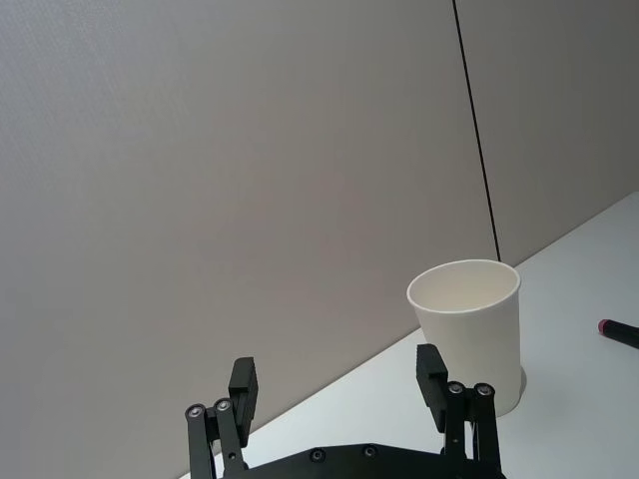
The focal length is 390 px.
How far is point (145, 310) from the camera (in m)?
0.32
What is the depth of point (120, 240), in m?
0.31
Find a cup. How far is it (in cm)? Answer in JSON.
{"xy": [468, 330], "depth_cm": 28.0}
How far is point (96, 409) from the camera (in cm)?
31.4
